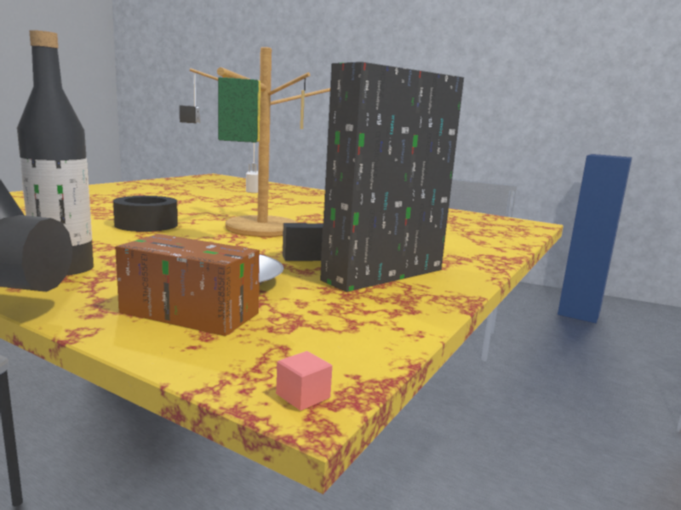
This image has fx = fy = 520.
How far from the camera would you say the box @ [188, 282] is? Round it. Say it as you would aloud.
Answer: twenty-one inches
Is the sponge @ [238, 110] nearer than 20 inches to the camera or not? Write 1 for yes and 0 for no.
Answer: 0
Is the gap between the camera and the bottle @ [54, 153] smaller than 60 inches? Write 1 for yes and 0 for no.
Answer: 1
